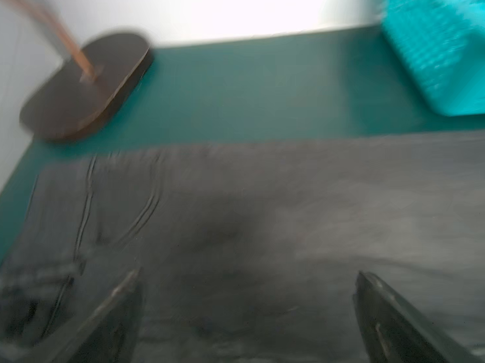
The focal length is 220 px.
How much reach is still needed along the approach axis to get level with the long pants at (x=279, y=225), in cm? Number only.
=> 8.8
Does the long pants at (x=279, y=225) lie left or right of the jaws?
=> right
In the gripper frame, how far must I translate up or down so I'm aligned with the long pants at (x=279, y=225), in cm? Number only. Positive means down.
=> 4.6
